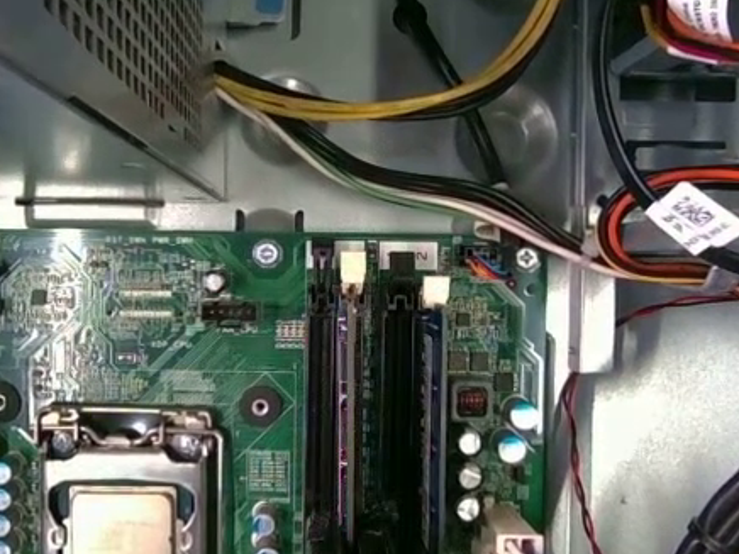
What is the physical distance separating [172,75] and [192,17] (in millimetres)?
28

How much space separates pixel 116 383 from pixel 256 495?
5.1 centimetres

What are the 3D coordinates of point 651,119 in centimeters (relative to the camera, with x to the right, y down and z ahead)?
(8.0, -4.5, 20.0)

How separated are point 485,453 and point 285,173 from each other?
9.6 cm

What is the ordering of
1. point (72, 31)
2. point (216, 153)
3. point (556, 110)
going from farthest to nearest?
point (556, 110) > point (216, 153) > point (72, 31)

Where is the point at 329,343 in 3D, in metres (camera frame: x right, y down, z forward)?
(-0.011, 0.017, 0.175)

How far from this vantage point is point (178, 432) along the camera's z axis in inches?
7.20

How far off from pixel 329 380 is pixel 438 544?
5.2cm

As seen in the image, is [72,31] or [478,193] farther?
[478,193]

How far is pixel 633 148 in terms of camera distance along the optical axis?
0.654 feet

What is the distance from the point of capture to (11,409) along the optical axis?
181mm

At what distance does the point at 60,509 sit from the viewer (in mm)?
179

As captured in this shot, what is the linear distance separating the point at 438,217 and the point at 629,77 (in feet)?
0.222

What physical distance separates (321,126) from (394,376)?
7.2 cm

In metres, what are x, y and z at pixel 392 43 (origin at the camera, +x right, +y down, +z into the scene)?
(0.007, -0.069, 0.199)

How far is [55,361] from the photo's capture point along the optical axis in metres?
0.183

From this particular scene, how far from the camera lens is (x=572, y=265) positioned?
7.83 inches

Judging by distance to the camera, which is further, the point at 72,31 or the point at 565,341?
the point at 565,341

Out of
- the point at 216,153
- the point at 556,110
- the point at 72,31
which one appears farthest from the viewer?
the point at 556,110

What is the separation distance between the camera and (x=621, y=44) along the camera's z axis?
0.615 feet

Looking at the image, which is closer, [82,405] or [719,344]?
[82,405]

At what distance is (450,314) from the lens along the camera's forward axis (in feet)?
0.624

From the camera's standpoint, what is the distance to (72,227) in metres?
0.185
